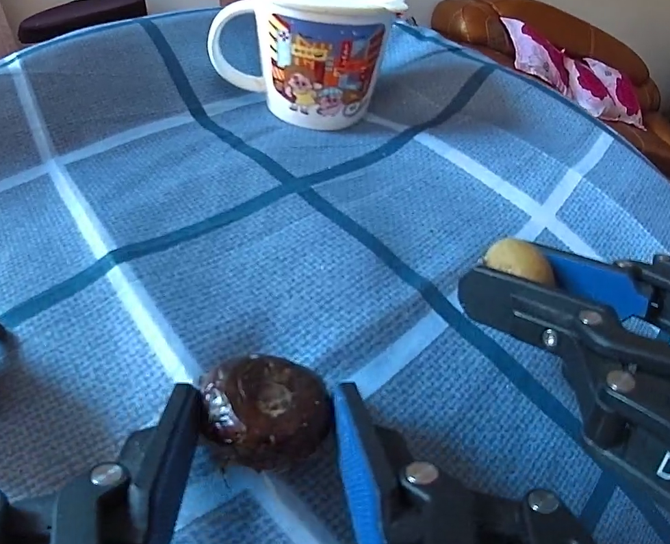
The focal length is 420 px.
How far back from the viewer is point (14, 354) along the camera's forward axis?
12.3 cm

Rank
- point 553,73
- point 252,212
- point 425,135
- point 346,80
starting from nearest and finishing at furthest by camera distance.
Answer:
point 252,212, point 346,80, point 425,135, point 553,73

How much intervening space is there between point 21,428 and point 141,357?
52 mm

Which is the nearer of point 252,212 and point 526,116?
point 252,212

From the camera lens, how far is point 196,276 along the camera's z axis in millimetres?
165

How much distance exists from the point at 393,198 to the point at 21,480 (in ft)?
0.720

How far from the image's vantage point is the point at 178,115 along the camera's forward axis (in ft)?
0.844

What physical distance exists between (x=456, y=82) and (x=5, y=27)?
2.285 metres

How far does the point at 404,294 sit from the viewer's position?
17.9cm

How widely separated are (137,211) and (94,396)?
0.325 ft

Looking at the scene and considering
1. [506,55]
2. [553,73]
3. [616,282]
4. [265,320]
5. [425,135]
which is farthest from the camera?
[506,55]

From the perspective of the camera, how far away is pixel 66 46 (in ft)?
0.710

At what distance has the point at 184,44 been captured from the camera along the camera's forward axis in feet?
0.867

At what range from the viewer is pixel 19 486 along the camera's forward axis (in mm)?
91

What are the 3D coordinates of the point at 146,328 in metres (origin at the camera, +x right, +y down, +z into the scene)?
(-0.068, 0.021, 0.141)

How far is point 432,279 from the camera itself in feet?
0.623

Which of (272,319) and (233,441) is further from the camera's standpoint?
(272,319)

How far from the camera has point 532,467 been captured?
0.436 ft

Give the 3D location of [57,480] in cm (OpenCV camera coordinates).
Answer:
(-8.4, 6.6, 9.7)

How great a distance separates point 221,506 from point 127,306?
8.4 centimetres

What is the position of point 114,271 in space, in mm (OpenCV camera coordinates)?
(-90, -1, 156)

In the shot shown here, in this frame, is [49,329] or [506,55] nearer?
[49,329]

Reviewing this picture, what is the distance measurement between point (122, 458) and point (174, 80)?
0.859 ft
